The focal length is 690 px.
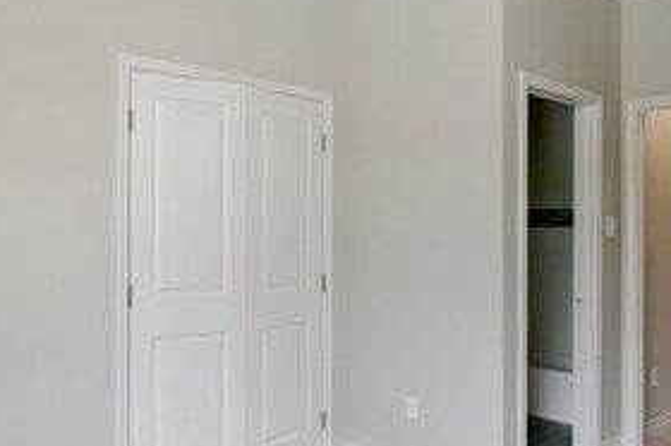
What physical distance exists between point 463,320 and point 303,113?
1388mm

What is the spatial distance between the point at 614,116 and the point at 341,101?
1640 millimetres

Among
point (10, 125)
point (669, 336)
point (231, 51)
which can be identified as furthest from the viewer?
point (669, 336)

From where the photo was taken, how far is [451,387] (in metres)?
3.66

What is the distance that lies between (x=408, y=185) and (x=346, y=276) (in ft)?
2.18

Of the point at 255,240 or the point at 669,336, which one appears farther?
the point at 669,336

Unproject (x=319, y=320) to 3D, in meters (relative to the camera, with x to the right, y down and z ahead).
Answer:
(-0.10, 0.54, 3.92)

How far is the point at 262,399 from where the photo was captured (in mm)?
3585

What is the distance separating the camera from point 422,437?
377 cm

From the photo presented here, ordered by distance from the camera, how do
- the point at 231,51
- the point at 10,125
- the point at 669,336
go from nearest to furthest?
the point at 10,125 < the point at 231,51 < the point at 669,336

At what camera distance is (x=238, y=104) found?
3455mm

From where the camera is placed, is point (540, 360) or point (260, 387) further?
point (540, 360)

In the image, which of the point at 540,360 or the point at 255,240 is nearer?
the point at 255,240

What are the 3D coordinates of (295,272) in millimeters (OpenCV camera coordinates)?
(-231, 266, 3783)

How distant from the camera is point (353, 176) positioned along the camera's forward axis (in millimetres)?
4116

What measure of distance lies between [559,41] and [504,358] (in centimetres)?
173

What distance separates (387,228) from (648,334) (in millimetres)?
2007

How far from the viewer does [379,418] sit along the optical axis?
3965mm

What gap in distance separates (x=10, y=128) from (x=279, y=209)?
147 centimetres

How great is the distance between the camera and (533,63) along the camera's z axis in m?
3.70

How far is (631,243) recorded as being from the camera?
4.35m

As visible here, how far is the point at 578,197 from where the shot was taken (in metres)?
4.23

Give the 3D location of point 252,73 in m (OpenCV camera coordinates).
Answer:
(-0.44, -0.78, 3.56)
